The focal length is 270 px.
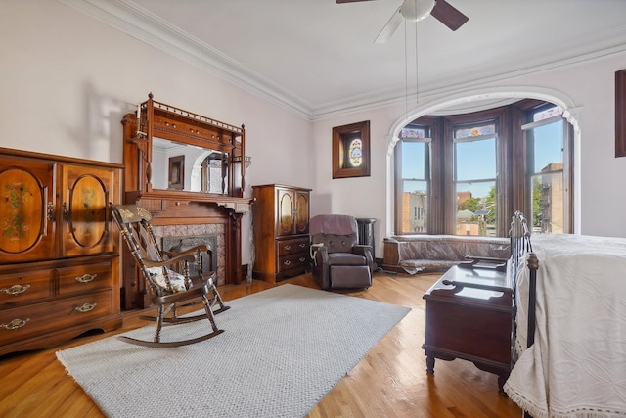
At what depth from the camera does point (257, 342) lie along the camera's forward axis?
2.19 metres

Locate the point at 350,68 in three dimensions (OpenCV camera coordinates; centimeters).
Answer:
(57, -213, 415)

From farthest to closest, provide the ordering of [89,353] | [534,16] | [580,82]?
[580,82], [534,16], [89,353]

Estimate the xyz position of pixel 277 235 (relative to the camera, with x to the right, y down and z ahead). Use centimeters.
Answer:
(-56, 41, 429)

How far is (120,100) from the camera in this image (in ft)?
9.71

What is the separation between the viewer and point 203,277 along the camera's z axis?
2588 mm

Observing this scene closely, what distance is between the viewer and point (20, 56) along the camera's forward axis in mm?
2346

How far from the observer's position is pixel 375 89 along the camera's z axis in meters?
4.89

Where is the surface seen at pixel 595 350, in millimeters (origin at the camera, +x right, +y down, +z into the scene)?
(1241, 624, 1207)

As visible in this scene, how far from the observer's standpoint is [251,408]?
1429 millimetres

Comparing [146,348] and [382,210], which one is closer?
[146,348]

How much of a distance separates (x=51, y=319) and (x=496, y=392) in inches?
123

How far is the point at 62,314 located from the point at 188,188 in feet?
5.73

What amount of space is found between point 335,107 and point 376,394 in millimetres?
5004

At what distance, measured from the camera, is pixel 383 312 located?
2871 mm

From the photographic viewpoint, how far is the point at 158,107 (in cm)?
313

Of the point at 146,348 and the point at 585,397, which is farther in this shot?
the point at 146,348

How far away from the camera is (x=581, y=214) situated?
355cm

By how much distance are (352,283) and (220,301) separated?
1742mm

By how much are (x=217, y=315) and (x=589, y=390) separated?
2696 millimetres

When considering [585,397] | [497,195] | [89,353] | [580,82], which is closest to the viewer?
[585,397]

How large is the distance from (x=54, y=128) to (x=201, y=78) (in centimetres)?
182

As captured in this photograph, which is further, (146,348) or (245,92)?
(245,92)
